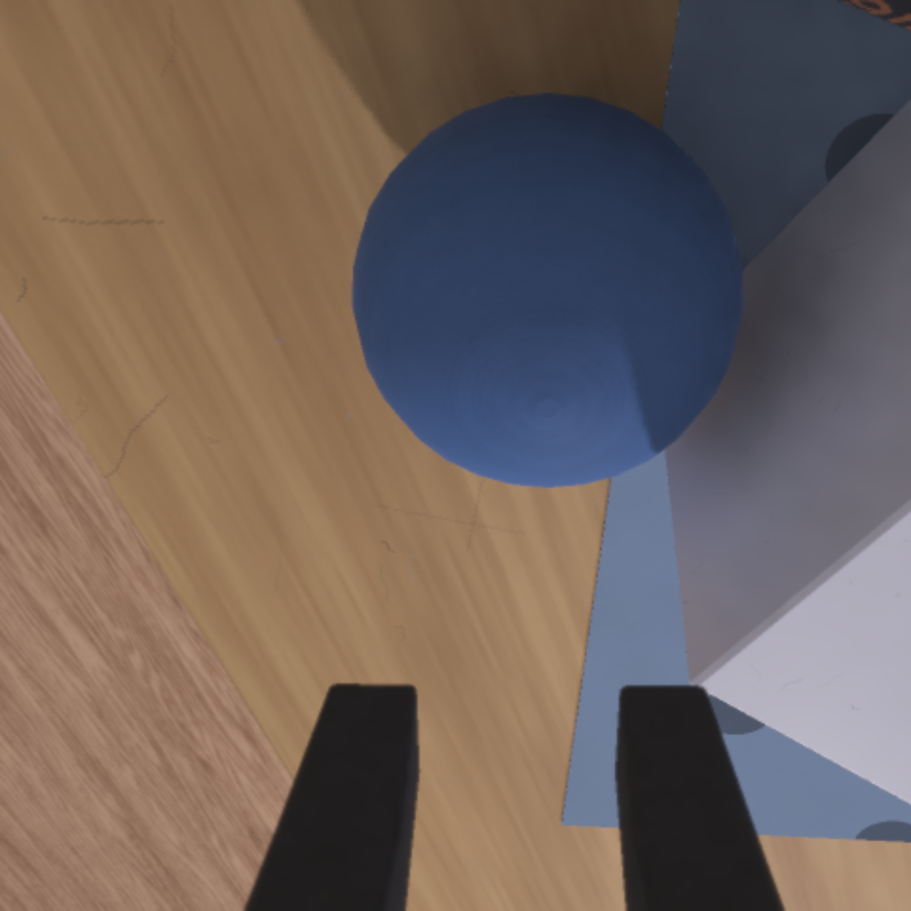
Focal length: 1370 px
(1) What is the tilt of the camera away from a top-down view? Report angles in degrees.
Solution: 38
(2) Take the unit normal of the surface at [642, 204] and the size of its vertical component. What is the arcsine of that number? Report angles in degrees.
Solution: 27
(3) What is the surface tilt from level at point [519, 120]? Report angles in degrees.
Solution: 88
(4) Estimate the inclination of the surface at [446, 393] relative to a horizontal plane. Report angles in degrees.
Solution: 26
